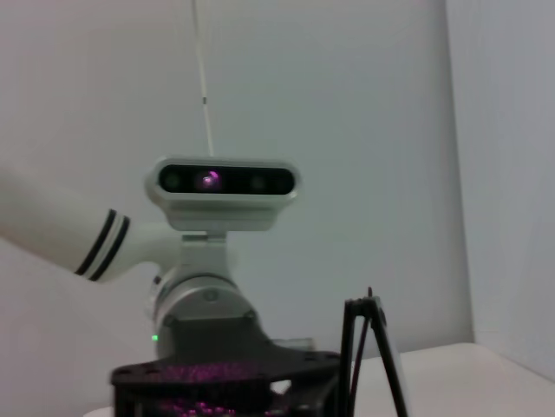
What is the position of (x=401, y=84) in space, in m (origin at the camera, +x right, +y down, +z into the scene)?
(0.182, -0.192, 0.811)

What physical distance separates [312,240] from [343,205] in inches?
2.85

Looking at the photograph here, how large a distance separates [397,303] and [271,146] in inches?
12.88

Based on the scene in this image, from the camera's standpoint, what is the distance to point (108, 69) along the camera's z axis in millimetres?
714

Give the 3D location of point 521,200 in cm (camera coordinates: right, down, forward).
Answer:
(31.5, -1.3, 70.2)

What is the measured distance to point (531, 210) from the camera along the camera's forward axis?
684 mm

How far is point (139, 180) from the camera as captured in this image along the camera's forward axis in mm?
741

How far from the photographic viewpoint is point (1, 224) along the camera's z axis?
38.2 centimetres

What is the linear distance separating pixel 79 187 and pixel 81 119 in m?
0.091

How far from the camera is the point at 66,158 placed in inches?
28.06

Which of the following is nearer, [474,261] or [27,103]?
[27,103]

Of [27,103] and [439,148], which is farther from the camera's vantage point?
[439,148]

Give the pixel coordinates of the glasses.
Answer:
[349,334]

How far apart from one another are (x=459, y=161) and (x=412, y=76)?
15.6 centimetres

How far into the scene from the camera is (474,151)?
79.5 cm

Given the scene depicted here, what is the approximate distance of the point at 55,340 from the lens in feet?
2.394

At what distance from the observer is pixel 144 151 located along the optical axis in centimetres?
73.5
